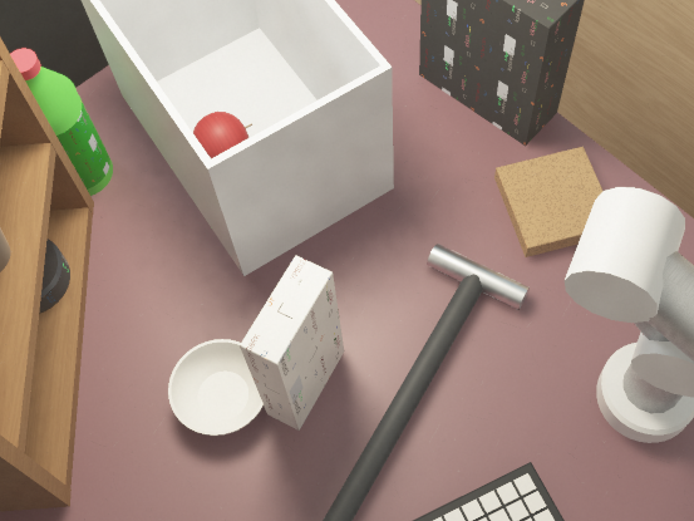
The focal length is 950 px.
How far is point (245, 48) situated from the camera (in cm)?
119.2

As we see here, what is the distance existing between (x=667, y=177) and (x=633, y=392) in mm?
765

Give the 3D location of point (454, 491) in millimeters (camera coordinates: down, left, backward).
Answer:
(227, -106, -930)

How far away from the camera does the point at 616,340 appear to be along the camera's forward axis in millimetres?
992

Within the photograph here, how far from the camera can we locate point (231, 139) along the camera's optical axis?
3.474 ft

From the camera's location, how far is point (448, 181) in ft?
3.580

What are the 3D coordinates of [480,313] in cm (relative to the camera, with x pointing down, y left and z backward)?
(5.7, -14.3, -101.4)

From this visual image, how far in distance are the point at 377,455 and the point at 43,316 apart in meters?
0.389

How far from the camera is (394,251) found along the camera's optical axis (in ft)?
3.456

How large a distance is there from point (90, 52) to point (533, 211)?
73.1 centimetres

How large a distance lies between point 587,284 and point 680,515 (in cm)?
31.8

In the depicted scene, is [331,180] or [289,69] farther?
[289,69]

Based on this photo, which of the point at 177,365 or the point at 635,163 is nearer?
the point at 177,365

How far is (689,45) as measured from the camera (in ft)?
4.373

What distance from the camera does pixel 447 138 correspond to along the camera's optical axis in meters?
1.118

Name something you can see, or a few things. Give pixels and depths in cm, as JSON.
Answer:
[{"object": "hammer", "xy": [418, 379], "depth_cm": 95.7}, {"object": "box", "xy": [549, 198], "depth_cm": 104.7}]

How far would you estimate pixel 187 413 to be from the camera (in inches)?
37.98

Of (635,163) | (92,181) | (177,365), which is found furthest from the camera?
(635,163)
